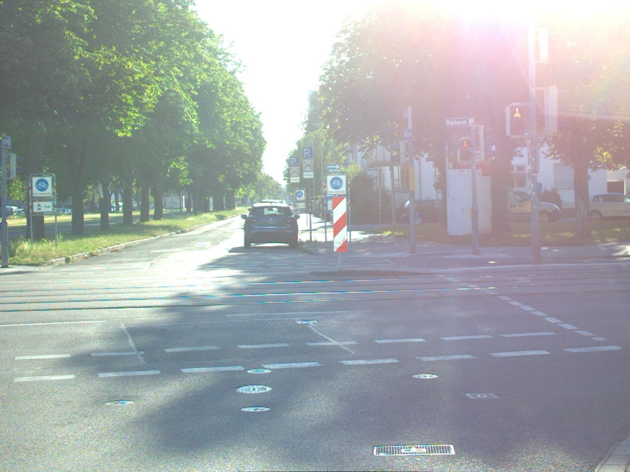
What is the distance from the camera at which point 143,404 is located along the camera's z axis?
399 inches

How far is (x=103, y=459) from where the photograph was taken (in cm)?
806

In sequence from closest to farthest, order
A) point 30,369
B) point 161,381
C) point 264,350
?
point 161,381
point 30,369
point 264,350

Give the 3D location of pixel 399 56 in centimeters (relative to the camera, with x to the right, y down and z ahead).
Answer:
(294, -616, 4662)

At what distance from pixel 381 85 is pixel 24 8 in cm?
1219

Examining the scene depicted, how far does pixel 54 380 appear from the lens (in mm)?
11451

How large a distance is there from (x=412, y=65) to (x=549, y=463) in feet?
122

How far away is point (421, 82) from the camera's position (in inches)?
1718

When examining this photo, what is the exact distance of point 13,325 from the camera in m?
15.7

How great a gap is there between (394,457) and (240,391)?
278 centimetres

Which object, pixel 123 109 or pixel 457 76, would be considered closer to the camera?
pixel 457 76

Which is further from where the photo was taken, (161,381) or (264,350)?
(264,350)

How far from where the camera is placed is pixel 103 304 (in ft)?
60.7

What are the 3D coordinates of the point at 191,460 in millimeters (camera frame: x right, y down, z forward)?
(-732, 1320, 8004)

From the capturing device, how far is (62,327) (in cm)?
1554

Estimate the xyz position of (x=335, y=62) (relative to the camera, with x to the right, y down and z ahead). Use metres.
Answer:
(0.88, -7.33, 57.31)

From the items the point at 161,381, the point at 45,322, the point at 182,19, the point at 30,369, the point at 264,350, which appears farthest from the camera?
the point at 182,19

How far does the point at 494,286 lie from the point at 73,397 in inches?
412

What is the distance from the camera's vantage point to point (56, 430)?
30.0ft

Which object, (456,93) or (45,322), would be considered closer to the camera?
(45,322)

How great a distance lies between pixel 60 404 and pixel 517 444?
11.9 feet

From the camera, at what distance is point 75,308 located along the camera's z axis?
58.6 ft

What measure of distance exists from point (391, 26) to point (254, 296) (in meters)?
25.7
